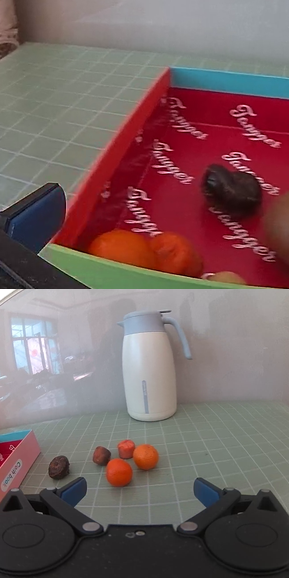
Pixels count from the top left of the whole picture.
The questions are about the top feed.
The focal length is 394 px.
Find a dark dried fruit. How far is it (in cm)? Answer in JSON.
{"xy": [231, 188], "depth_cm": 25.0}
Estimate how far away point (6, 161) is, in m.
0.319
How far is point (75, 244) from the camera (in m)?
0.191
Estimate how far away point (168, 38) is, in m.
0.622
